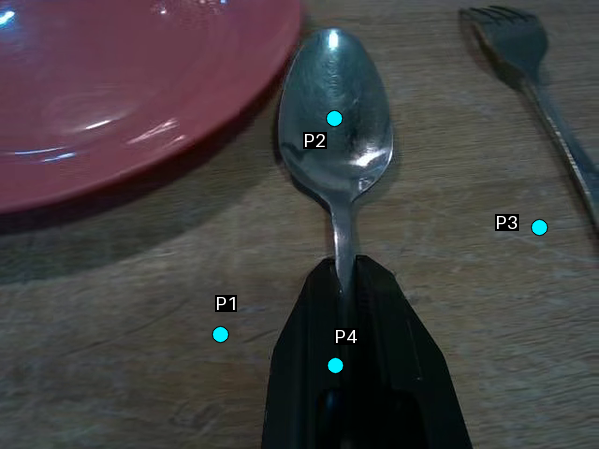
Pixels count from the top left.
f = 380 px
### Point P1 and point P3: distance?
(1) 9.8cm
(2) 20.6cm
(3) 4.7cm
1

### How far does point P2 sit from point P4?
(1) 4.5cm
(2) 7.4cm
2

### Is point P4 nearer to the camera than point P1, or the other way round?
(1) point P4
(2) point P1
1

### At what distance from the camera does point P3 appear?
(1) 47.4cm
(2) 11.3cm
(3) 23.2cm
2

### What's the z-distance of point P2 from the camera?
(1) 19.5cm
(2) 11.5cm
2

